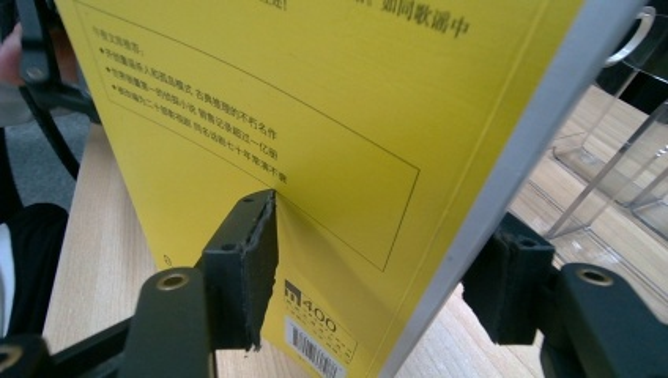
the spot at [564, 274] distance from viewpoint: 66mm
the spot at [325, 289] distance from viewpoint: 108mm
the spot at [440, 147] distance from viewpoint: 61mm
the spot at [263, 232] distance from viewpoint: 79mm
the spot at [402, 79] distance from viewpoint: 59mm
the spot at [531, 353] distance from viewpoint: 193mm
